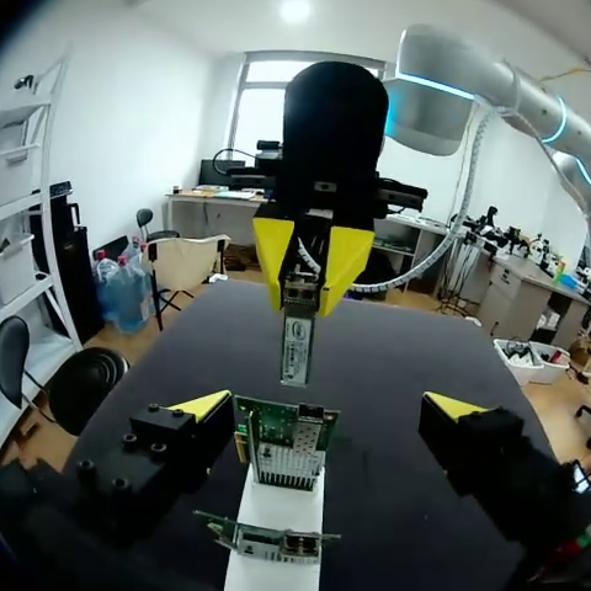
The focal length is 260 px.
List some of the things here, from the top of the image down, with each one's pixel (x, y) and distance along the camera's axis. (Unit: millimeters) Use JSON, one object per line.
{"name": "black monitor", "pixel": [208, 174], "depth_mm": 2649}
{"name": "black stool", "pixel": [144, 216], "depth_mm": 1755}
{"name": "white desk", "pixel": [406, 239], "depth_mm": 2674}
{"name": "beige chair", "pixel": [176, 265], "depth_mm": 1176}
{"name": "white storage bin", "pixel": [523, 373], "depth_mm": 1433}
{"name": "green circuit board", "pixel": [275, 422], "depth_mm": 153}

